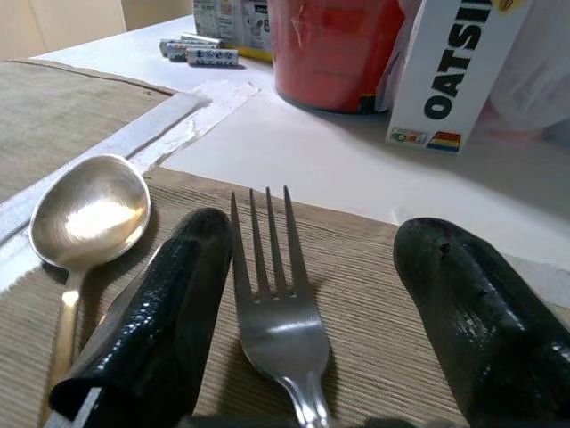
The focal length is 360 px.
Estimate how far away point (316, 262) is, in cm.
13.3
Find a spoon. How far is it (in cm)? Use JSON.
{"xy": [90, 209], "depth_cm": 14.2}
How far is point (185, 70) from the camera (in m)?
0.306
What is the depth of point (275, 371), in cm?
9.8
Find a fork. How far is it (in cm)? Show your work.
Location: (276, 311)
Opposite edges: (238, 322), (315, 301)
Apparent size = sqrt((315 - 238)**2 + (322 - 301)**2) = 80 px
True size ~ 2.6 cm
Distance from the camera = focal length * true size / apparent size = 360 * 2.6 / 80 = 11.7 cm
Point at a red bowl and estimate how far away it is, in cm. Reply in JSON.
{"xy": [334, 50], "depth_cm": 22.1}
